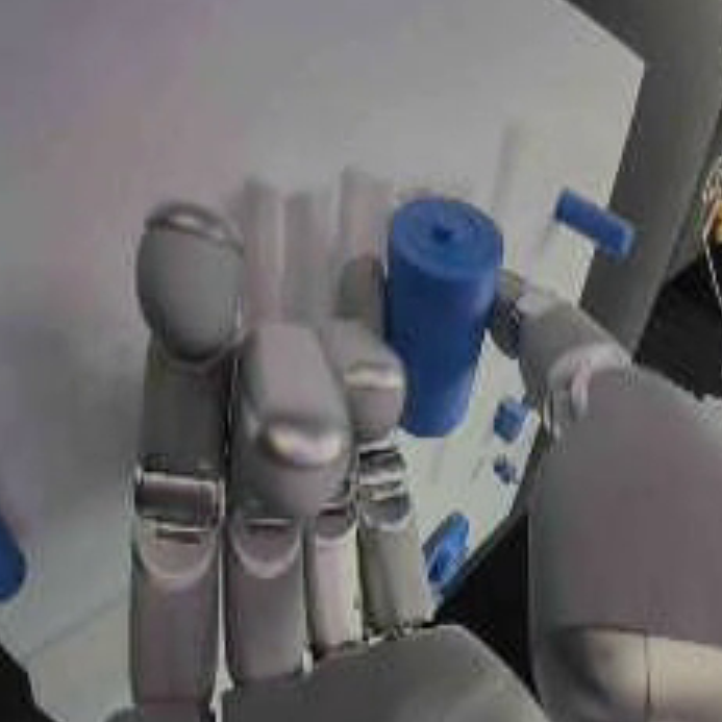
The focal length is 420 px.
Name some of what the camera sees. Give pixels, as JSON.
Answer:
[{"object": "cylindrical peg", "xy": [442, 310]}]

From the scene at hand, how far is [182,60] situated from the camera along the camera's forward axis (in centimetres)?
8.7

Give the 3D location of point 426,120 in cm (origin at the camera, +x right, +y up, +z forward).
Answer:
(2.1, 6.8, 13.9)

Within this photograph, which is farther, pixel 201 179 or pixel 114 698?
pixel 114 698

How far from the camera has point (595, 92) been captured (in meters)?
0.198

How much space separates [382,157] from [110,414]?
0.105 metres

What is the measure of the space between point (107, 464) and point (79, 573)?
0.037 meters

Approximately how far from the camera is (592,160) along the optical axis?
8.94 inches

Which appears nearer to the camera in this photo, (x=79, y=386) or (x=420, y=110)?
(x=79, y=386)

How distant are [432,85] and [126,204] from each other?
10.1 cm

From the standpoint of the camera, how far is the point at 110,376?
106 millimetres

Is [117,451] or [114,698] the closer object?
[117,451]

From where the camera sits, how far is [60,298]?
0.090 metres

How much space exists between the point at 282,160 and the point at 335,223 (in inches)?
1.04

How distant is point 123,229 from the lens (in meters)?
0.094

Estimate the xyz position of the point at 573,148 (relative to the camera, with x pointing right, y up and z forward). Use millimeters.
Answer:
(116, 99, 206)

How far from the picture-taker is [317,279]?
139 mm

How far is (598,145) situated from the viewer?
22.5cm
